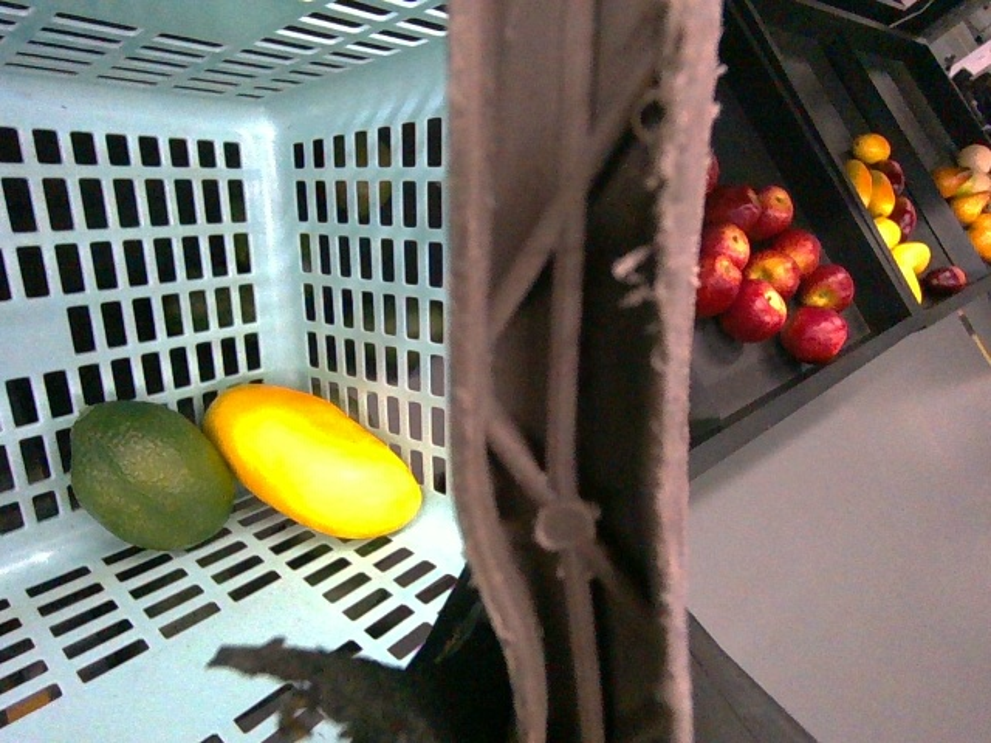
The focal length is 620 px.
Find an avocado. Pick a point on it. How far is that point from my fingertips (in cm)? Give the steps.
Where the fingertips would meet: pixel (549, 510), depth ~ 10.2 cm
Avocado: pixel (149, 472), depth ~ 26.2 cm
Ahead = object depth - fingertip depth = 26.2 - 10.2 = 16.0 cm
Right of the fingertips ~ -15.6 cm
Down from the fingertips ~ 1.8 cm
Straight-line distance = sqrt(ahead**2 + right**2 + down**2) = sqrt(16.0**2 + (-15.6)**2 + 1.8**2) = 22.4 cm
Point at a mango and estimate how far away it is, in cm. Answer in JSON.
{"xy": [312, 458], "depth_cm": 28.5}
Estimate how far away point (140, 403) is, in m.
0.280
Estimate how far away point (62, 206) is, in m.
0.257
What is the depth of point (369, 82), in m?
0.265
